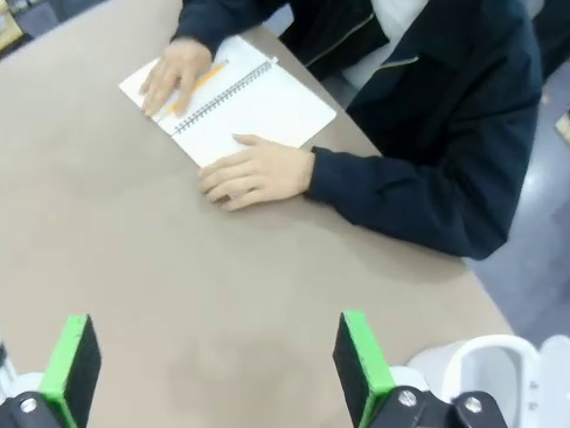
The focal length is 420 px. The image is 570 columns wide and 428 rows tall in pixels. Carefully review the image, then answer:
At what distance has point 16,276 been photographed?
19.58 inches

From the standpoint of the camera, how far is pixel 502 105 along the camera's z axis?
477mm

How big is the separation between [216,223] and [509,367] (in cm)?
41.2

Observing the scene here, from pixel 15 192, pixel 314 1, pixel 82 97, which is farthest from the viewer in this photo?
pixel 314 1

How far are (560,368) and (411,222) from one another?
0.259 metres

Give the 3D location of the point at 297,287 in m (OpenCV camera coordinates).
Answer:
(0.016, 0.092, 0.529)

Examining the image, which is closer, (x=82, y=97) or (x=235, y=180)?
(x=235, y=180)

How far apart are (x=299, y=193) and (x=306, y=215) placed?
0.105 ft

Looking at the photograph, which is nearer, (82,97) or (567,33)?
(82,97)

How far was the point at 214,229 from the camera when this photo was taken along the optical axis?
1.795 ft

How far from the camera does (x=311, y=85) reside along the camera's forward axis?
64.5 cm

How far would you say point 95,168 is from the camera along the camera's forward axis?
1.851 ft

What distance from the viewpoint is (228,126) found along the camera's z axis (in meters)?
0.604

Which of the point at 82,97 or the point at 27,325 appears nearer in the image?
the point at 27,325

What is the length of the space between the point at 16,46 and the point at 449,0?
1933mm

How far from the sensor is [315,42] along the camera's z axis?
27.14 inches

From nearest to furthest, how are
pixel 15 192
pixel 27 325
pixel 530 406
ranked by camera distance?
pixel 530 406 < pixel 27 325 < pixel 15 192

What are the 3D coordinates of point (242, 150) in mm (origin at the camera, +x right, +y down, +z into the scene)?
(-59, -90, 592)

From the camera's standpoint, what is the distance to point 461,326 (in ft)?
1.728

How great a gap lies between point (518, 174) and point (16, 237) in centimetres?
68.4

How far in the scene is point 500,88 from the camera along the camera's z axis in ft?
1.541

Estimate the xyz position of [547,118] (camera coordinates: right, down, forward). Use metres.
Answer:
(1.339, -0.484, 1.835)

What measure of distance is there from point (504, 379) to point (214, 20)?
646 mm
